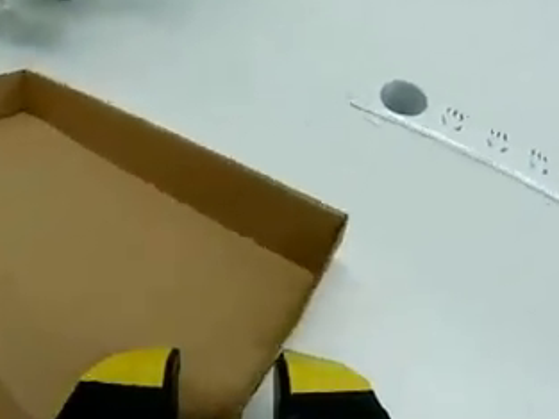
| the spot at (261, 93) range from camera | 29.7 centimeters |
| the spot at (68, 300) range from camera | 14.1 centimeters |
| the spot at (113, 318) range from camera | 14.3 centimeters |
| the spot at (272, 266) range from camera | 20.3 centimeters |
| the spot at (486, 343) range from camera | 19.5 centimeters |
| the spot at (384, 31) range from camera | 34.1 centimeters |
